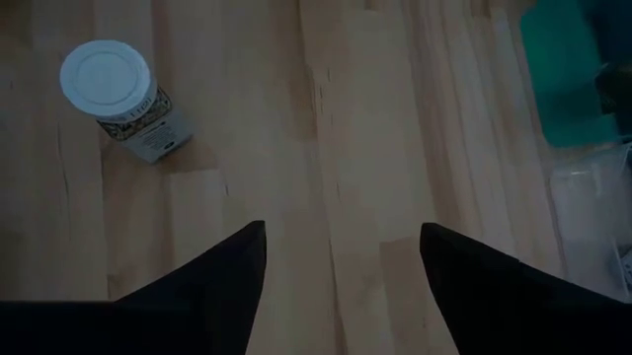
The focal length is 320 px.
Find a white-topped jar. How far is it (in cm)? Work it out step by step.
Position in the image: (111, 88)
Edges: (96, 118), (154, 79)
Apparent span = √((154 − 96)² + (118 − 79)²) = 70 px
Actual span ≈ 3.7 cm
Distance from the camera = focal length × actual span / apparent span = 320 × 3.7 / 70 = 16.9 cm
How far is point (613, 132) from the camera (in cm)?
31.1
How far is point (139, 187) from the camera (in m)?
0.266
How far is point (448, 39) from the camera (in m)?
0.360
